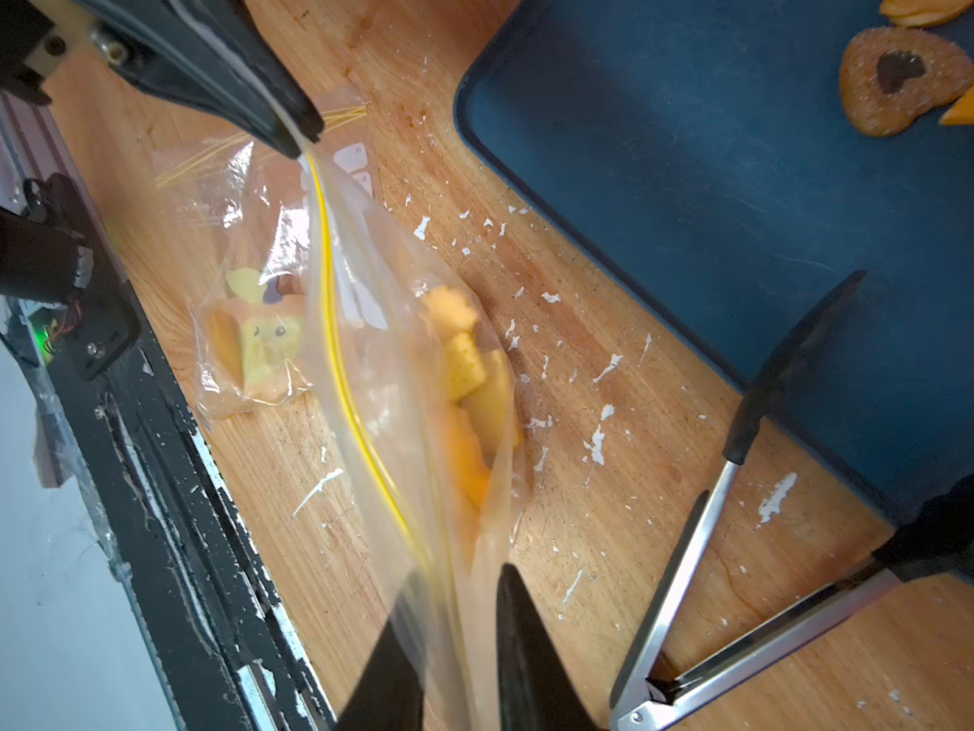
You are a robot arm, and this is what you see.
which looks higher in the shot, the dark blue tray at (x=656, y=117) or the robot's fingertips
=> the dark blue tray at (x=656, y=117)
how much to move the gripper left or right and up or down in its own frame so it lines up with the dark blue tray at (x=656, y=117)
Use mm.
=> 113 millimeters right and 98 millimeters up
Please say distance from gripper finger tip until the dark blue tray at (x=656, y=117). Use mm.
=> approx 263 millimeters
